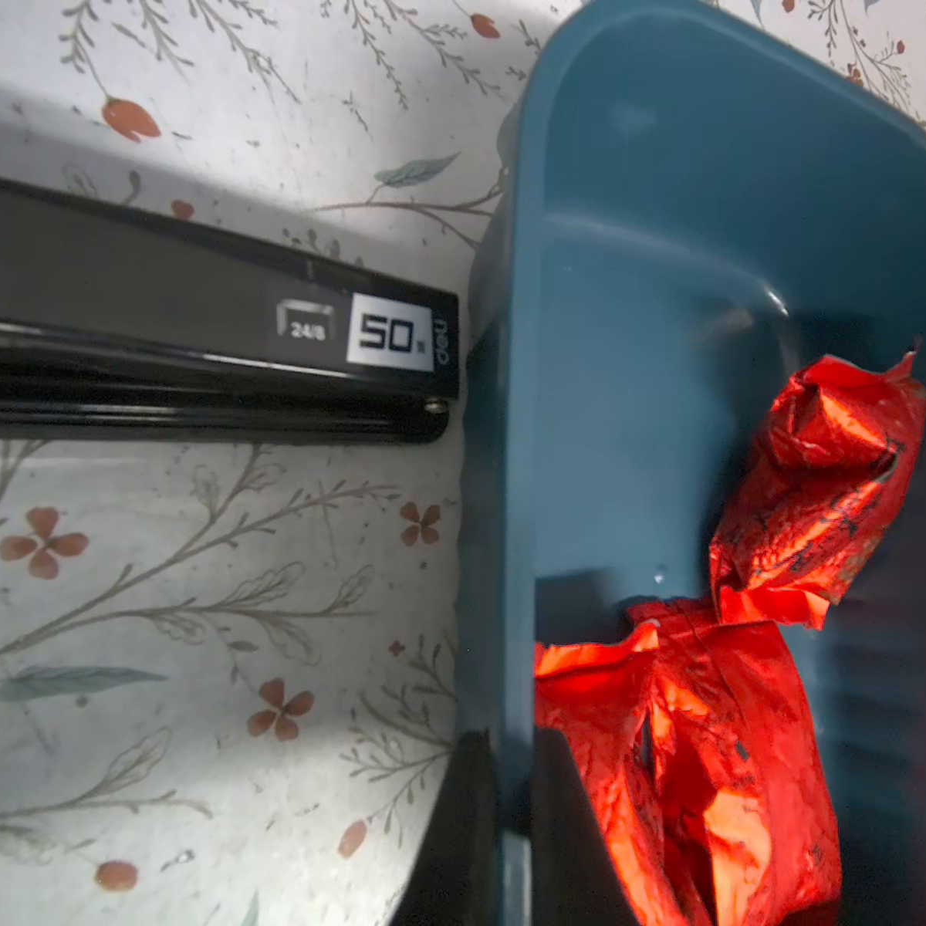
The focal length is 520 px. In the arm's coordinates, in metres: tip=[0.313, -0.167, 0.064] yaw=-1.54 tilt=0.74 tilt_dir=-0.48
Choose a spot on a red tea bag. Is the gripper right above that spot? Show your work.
Red tea bag: pixel (821, 493)
Where the gripper would land: (427, 691)
Gap right in the image ≈ 0.107 m
Gap up in the image ≈ 0.050 m
Image right, in the arm's axes = (cos(yaw), sin(yaw)) = (cos(-1.54), sin(-1.54)) = (0.031, -1.000)
Image up, in the arm's axes = (-sin(yaw), cos(yaw)) = (1.000, 0.031)
Move = gap right × image right + gap up × image up = 0.107 × (0.031, -1.000) + 0.050 × (1.000, 0.031) = (0.053, -0.105) m
Goal = tip + move = (0.313, -0.167) + (0.053, -0.105) = (0.366, -0.272) m
Length of the move = √(0.053² + (-0.105)²) = 0.118 m
Lined up (within 0.02 m)? 0.118 ≥ 0.02, so no
